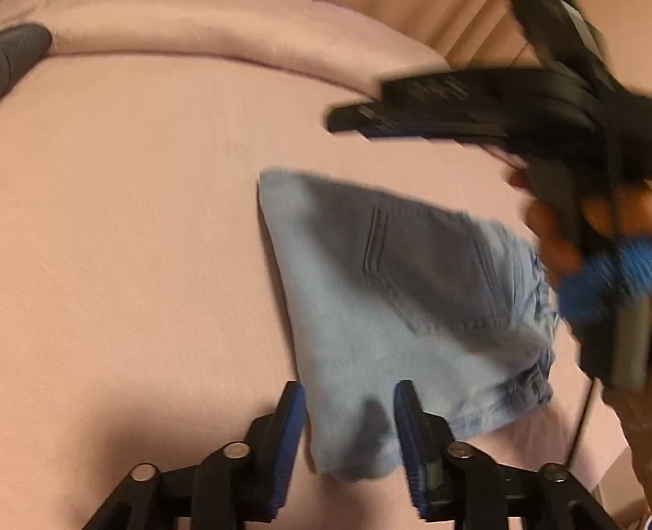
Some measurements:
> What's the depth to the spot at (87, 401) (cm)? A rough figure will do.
Estimated at 12 centimetres.
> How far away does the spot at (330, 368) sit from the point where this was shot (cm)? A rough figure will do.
Estimated at 16 centimetres.
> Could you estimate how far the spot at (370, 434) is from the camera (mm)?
Its depth is about 146 millimetres.
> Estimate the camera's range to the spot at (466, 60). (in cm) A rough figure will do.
About 112 centimetres.
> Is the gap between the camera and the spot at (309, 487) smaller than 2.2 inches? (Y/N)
N
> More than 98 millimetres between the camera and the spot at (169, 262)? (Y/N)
Y
